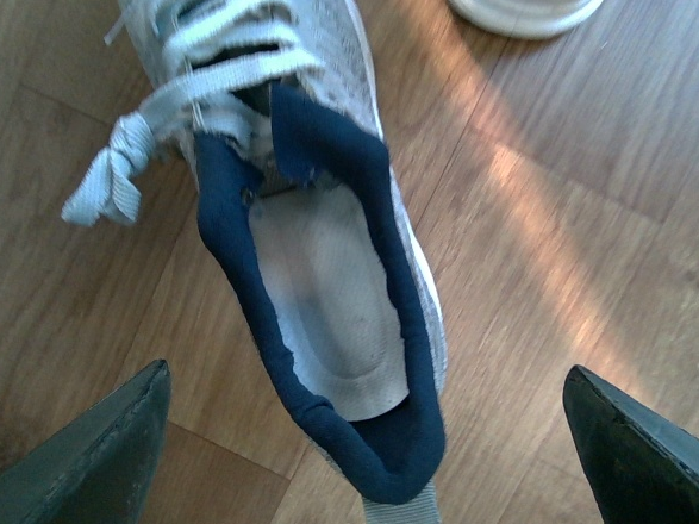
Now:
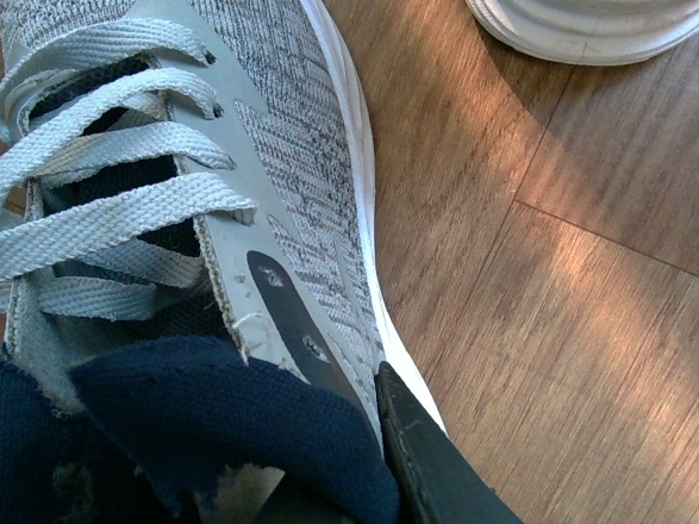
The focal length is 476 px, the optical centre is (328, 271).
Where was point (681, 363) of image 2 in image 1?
[567, 240]
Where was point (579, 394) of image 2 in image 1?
[503, 262]
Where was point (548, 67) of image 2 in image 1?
[492, 36]
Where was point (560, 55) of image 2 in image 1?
[501, 27]
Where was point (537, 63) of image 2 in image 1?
[485, 33]
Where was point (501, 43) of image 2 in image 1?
[462, 18]
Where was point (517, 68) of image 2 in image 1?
[472, 35]
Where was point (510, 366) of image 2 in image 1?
[459, 242]
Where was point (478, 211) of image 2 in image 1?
[442, 132]
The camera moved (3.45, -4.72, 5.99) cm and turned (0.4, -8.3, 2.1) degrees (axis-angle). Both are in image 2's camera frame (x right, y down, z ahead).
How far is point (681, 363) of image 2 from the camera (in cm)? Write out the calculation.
In image 1: (567, 240)
Lens distortion: small
Without the rotation = (567, 240) rotated by (-0.4, 8.3, -2.1) degrees = (659, 230)
Parallax in y = 230 − 363 = -133 px
Pixels from centre = 230 − 271 = -41 px
Depth = (focal length × move down − pixels from centre × move ahead) / parallax = (476 × (-4.72) − (-41) × 5.99) / (-133) = (-2246.72 − (-245.59)) / (-133) = -2001.13 / (-133) = 15.0 cm
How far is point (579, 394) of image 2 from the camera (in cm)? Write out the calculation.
In image 1: (503, 262)
Lens distortion: small
Without the rotation = (503, 262) rotated by (-0.4, 8.3, -2.1) degrees = (586, 257)
Parallax in y = 257 − 394 = -137 px
Pixels from centre = 257 − 271 = -14 px
Depth = (focal length × move down − pixels from centre × move ahead) / parallax = (476 × (-4.72) − (-14) × 5.99) / (-137) = (-2246.72 − (-83.86)) / (-137) = -2162.86 / (-137) = 15.8 cm
